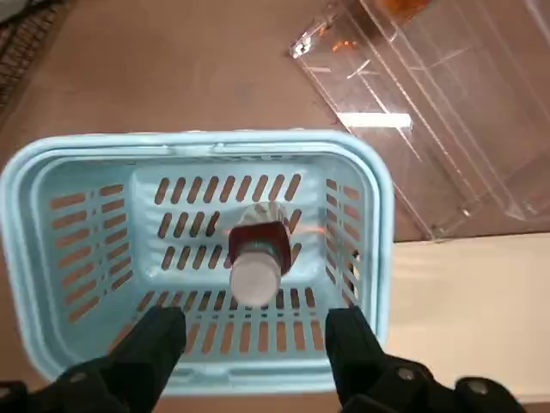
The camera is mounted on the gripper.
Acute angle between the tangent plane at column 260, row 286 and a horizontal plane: 7°
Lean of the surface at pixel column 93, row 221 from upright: 5°
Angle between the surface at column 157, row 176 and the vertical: 85°
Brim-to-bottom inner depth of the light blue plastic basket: 7.0 inches
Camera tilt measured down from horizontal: 80°
